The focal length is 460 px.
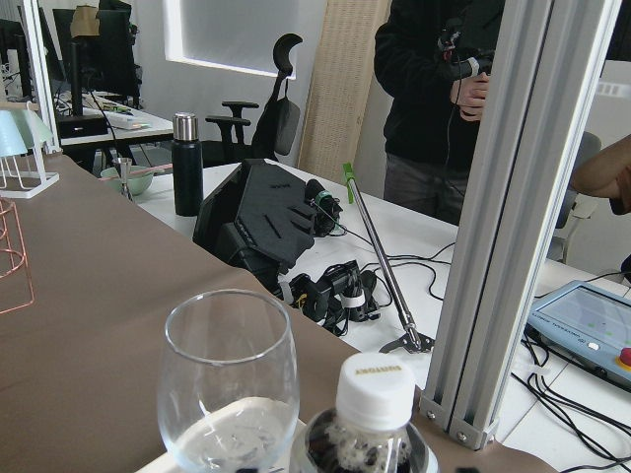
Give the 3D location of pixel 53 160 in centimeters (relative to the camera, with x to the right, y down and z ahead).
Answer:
(-65.9, -18.8, 114.0)

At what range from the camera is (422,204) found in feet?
4.476

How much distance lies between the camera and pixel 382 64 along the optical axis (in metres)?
1.188

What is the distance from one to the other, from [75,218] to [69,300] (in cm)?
28.7

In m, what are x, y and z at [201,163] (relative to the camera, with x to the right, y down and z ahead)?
(-0.280, -0.175, 1.109)

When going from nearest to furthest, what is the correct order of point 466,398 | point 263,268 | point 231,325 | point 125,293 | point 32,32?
point 231,325 → point 466,398 → point 125,293 → point 263,268 → point 32,32

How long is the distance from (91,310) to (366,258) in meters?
0.562

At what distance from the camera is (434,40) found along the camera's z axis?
1125 millimetres

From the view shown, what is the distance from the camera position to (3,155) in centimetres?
85.1

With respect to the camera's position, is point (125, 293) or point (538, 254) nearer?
point (538, 254)

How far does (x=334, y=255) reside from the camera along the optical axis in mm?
974

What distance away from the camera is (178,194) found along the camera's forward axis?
1.111m

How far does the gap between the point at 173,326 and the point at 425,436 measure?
289 mm

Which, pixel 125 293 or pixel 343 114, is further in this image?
pixel 343 114

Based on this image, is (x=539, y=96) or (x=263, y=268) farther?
(x=263, y=268)

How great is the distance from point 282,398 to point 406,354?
478 mm

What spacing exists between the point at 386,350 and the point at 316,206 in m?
0.438

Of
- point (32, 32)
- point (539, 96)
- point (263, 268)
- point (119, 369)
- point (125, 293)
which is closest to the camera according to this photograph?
point (539, 96)

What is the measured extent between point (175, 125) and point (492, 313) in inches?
35.32

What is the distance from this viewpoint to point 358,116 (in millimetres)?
2530

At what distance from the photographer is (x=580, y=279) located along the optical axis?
94.8 centimetres

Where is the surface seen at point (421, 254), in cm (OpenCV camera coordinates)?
(23.3, 4.4, 101.4)

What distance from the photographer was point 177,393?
0.724 feet
